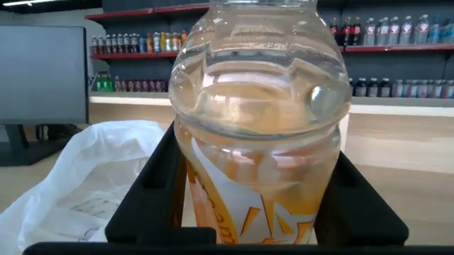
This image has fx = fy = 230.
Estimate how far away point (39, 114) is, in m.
0.687
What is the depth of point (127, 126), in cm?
54.7
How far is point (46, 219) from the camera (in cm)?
37.9
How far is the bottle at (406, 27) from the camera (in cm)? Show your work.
True size ≈ 20.5 cm
Opposite edges: (404, 44), (408, 16)
Apparent size = √((408 − 404)² + (44 − 16)²) = 28 px
Distance = focal length × true size / apparent size = 230 × 20.5 / 28 = 168.4 cm
